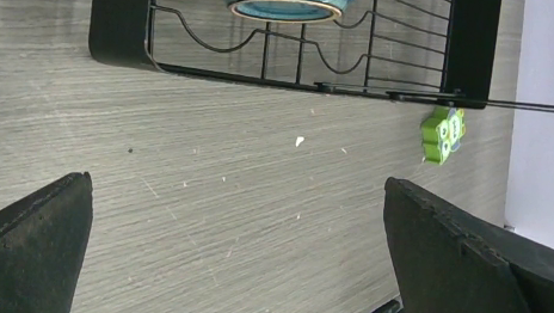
**Question:** From the camera's point of view, is point x=99, y=14 or point x=324, y=114 farther away?
**Answer:** Point x=324, y=114.

**Question:** Which one's nearer, point x=336, y=307 or point x=180, y=85?
**Answer:** Point x=180, y=85.

**Question:** Work out how far point x=324, y=114 is from point x=336, y=307.
**Answer:** 187 millimetres.

**Question:** Based on this photo, what's the distance between point x=498, y=250 and point x=180, y=85?
**Answer:** 254 millimetres.

**Question:** In terms of depth, which comes first from the camera: point x=82, y=200 or point x=498, y=250?
**Answer:** Point x=498, y=250.

**Question:** Any idea how far point x=82, y=200 is from point x=99, y=14?
**Answer:** 136 millimetres.

